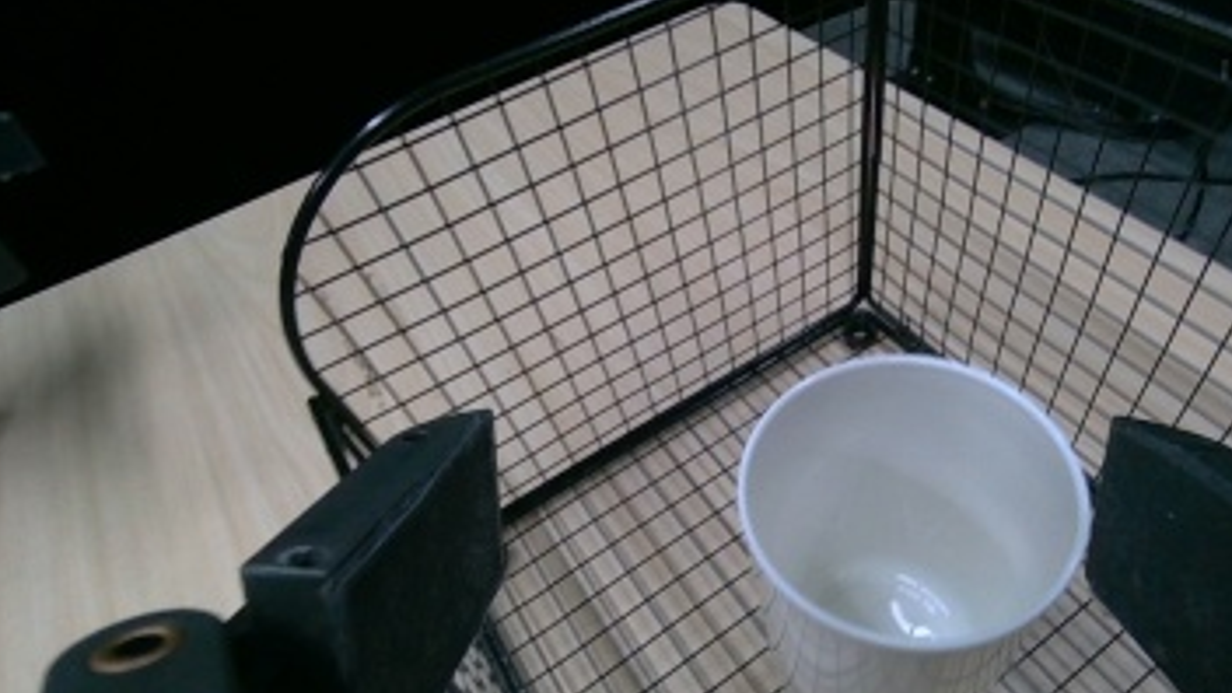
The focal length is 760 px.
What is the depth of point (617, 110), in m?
0.471
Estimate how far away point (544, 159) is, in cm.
44.6
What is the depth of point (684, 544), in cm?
28.1
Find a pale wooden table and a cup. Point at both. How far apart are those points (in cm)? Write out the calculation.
Pale wooden table: pixel (138, 432), depth ≈ 34.4 cm
Cup: pixel (908, 537), depth ≈ 23.6 cm
Offset across the image ≈ 32.5 cm
Depth offset = 34.4 - 23.6 = 10.8 cm
Distance = √(offset across the image² + depth offset²) = √(32.5² + 10.8²) = 34.2 cm
